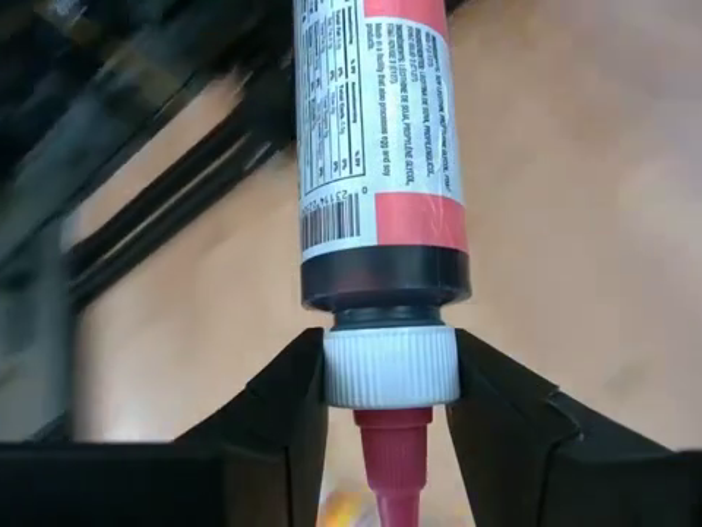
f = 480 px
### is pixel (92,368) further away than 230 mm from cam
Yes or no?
yes

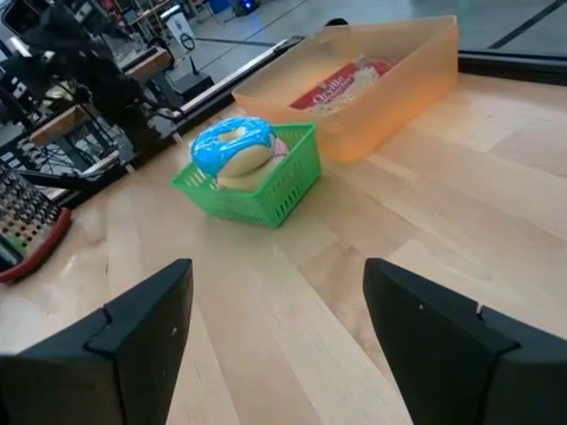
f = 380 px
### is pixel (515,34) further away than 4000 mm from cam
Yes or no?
no

